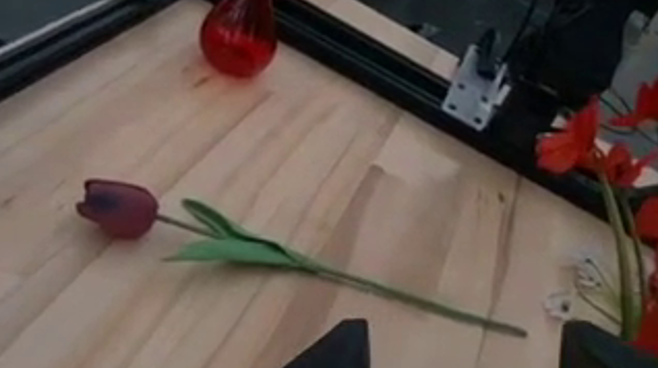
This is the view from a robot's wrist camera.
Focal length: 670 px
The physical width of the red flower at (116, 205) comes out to 4.3 cm.
